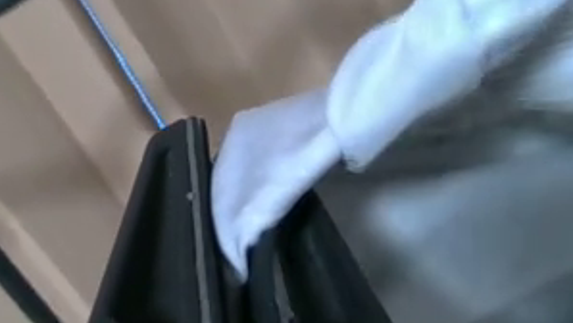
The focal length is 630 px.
The camera is separated from the surface at (x=187, y=58) by 606 mm.
Between the surface at (x=62, y=181) and the surface at (x=133, y=18), the nearer to the camera turns out to be the surface at (x=133, y=18).
Judging by eye, the surface at (x=243, y=25) is 608 mm from the camera.
Comparing the surface at (x=193, y=47) and the surface at (x=33, y=260), the more distant object is the surface at (x=33, y=260).
The surface at (x=2, y=106) is at a depth of 615 mm.
A string stretched from the surface at (x=2, y=106) to the surface at (x=133, y=18) would measure 174 mm.
